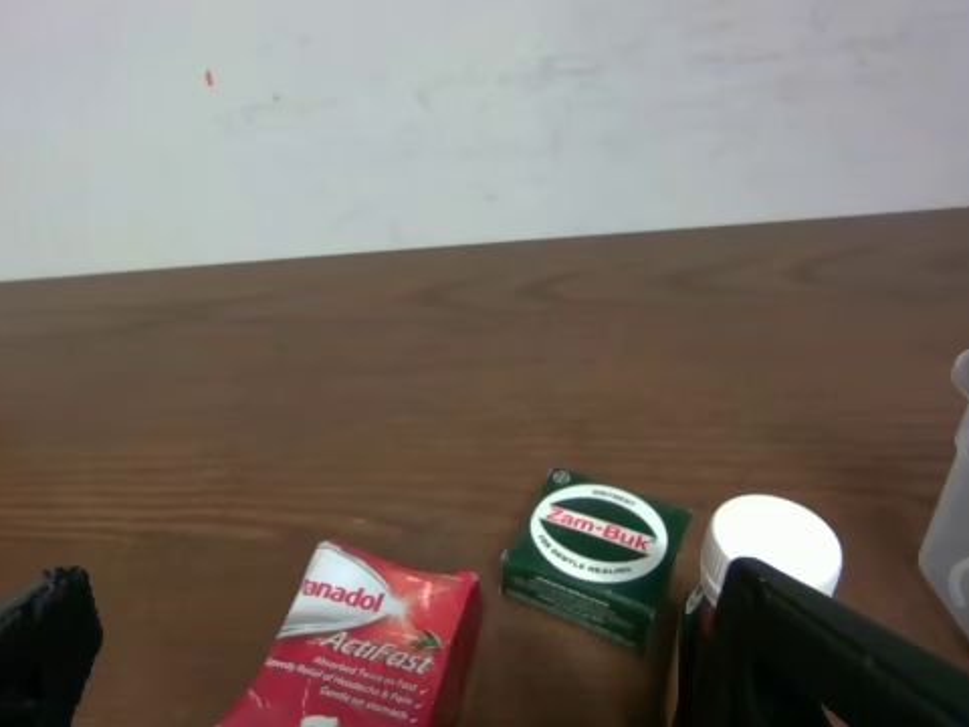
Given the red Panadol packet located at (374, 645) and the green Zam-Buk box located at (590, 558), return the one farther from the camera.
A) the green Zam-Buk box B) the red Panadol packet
A
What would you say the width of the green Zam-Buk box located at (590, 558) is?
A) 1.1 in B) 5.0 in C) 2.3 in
C
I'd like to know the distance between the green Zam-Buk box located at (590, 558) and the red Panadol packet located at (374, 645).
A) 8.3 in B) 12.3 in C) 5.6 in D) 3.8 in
D
